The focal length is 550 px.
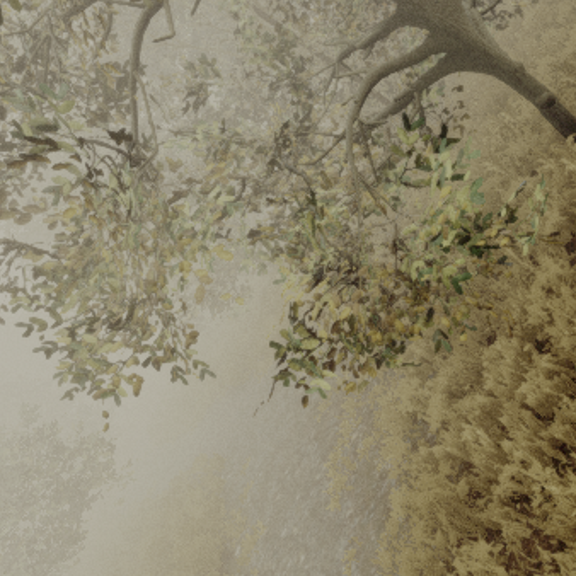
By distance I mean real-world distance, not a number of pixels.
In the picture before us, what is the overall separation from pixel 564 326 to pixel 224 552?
8.64 metres

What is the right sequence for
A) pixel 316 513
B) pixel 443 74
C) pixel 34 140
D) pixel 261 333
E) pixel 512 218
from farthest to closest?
pixel 261 333 > pixel 316 513 > pixel 443 74 > pixel 512 218 > pixel 34 140

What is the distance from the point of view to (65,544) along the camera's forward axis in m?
15.3

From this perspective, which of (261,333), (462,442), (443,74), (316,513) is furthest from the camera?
(261,333)

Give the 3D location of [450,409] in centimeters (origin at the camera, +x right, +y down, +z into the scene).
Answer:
(169, 122, 564)

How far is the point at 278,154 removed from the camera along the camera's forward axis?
6109 mm

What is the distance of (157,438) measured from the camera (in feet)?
86.2

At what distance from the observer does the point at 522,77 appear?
5.50 meters

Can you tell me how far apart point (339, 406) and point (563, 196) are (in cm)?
520

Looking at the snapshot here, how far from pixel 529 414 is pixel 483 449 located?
1.89 feet

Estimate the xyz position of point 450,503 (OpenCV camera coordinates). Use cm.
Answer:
(153, 194, 518)

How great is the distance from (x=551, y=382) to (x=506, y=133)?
171 inches

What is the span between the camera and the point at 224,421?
1736 centimetres

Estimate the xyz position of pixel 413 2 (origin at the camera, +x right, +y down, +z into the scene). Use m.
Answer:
(1.37, -3.16, 5.49)

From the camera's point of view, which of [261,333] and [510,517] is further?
[261,333]

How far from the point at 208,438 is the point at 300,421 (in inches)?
301

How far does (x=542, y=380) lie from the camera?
468cm

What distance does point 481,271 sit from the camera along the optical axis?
4329 millimetres

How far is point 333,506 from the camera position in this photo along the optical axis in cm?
786

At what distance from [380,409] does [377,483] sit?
1177 mm

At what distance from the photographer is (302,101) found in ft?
25.4

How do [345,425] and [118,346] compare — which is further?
[345,425]
